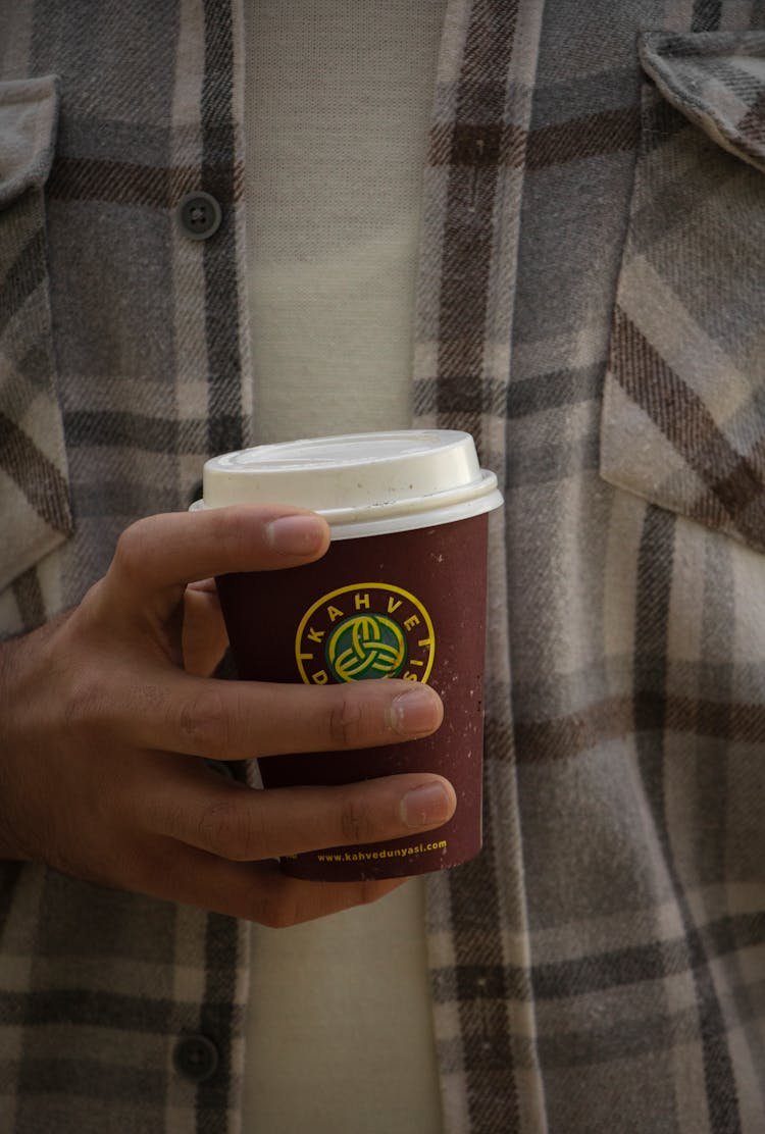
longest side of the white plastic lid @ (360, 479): 3.2 inches.
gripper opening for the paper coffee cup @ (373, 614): 2.8 inches.
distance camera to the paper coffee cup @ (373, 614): 17.1 inches.
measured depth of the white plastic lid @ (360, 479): 16.8 inches.
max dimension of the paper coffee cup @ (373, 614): 4.9 inches.
